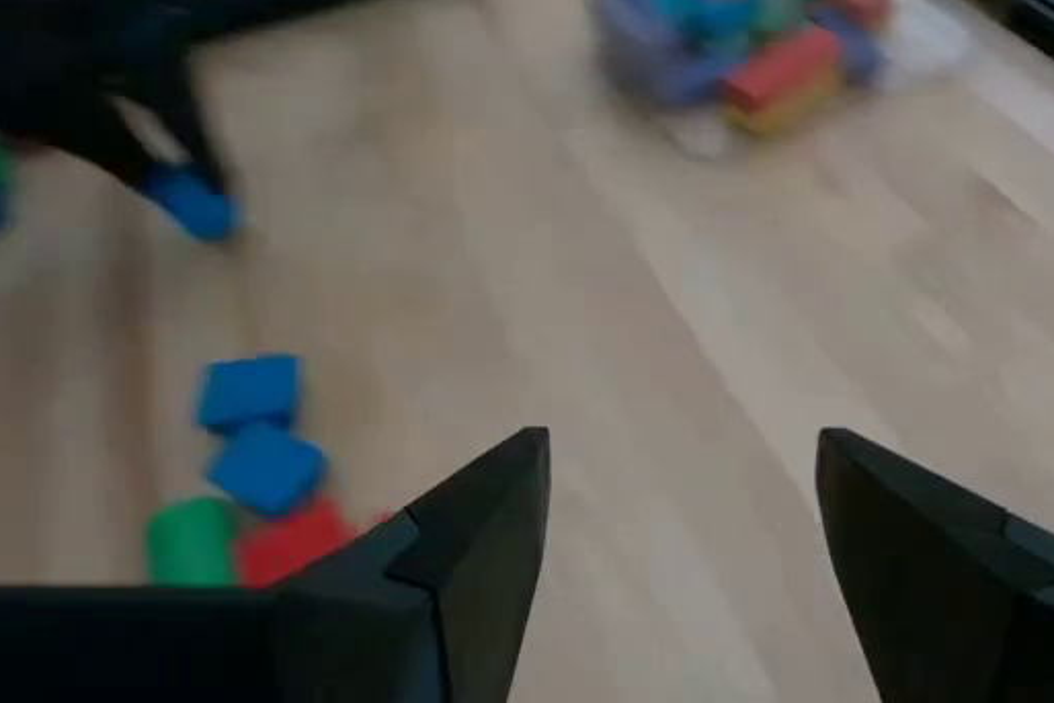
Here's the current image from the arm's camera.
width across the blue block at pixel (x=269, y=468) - 30mm
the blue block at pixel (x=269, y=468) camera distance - 256mm
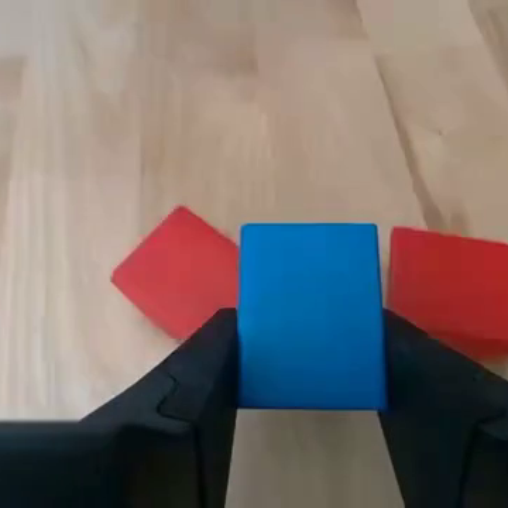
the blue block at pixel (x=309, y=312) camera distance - 89mm
